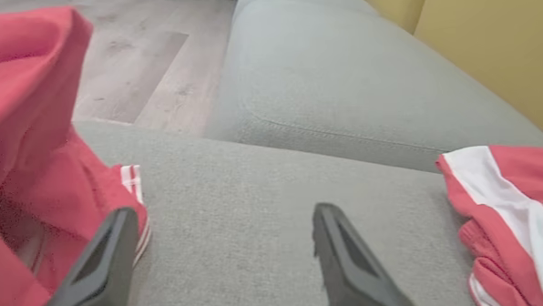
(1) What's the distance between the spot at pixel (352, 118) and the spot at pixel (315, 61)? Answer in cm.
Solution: 22 cm.
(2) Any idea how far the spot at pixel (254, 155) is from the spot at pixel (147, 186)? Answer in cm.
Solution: 13 cm.
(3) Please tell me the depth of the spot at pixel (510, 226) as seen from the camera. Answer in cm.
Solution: 31 cm.
